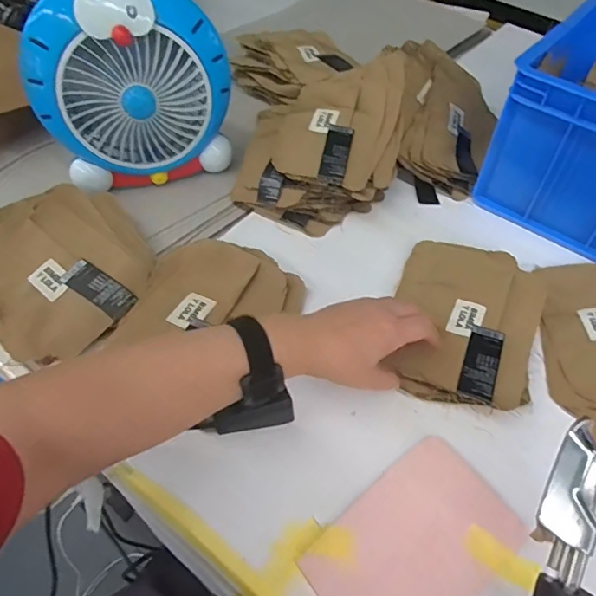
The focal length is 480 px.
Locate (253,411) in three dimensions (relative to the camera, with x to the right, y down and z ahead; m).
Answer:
(-0.038, 0.100, 0.426)

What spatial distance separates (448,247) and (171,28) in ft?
1.44

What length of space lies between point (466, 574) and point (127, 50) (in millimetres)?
665

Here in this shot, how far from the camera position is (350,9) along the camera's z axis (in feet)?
4.67

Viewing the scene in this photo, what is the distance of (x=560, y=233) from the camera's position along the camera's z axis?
2.118 feet

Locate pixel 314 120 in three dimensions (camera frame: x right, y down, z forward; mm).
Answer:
(24, -249, 679)

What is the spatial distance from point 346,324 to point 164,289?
0.23 m

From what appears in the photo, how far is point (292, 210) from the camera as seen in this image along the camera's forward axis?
0.66 meters

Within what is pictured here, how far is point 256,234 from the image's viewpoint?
0.66 metres

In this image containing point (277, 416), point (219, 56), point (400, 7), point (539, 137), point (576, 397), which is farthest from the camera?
point (400, 7)

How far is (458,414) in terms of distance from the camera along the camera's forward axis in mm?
484

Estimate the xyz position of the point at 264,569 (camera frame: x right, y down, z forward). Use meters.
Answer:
(-0.027, 0.224, 0.401)

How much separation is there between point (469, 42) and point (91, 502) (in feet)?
3.77

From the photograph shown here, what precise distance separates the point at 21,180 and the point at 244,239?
36.8 cm

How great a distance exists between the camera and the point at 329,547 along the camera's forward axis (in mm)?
411

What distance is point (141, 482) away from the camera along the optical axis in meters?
0.44

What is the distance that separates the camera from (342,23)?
1441 mm

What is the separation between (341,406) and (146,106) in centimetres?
46.2

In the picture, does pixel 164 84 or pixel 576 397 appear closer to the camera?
pixel 576 397

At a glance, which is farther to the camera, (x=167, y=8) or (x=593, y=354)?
(x=167, y=8)

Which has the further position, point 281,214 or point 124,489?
point 281,214

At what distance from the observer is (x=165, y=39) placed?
609mm

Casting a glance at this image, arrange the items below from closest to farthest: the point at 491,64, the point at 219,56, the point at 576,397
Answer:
the point at 576,397 → the point at 219,56 → the point at 491,64
